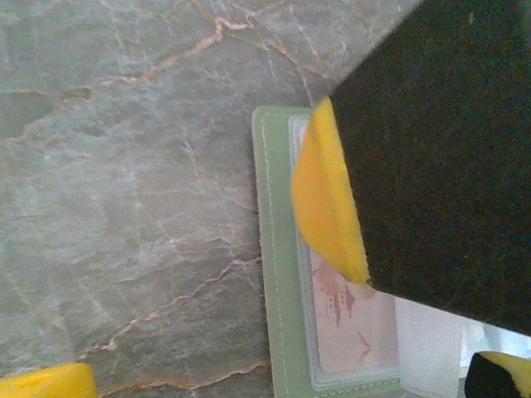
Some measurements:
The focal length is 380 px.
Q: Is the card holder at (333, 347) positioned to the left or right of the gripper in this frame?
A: My answer: right.
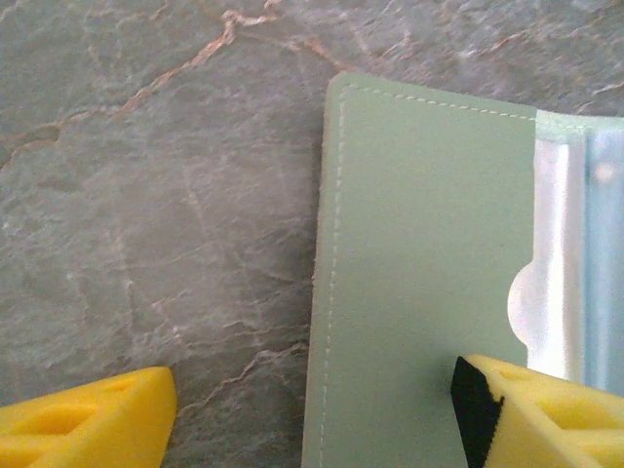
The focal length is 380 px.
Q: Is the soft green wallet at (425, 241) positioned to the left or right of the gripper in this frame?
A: My answer: right.
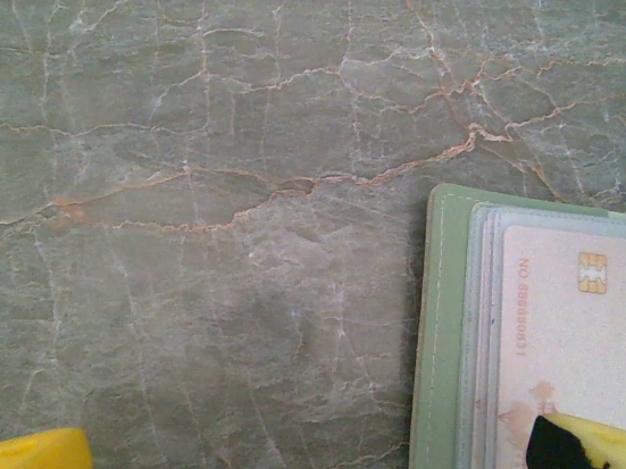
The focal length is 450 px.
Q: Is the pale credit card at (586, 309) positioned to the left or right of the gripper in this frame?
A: My answer: right.
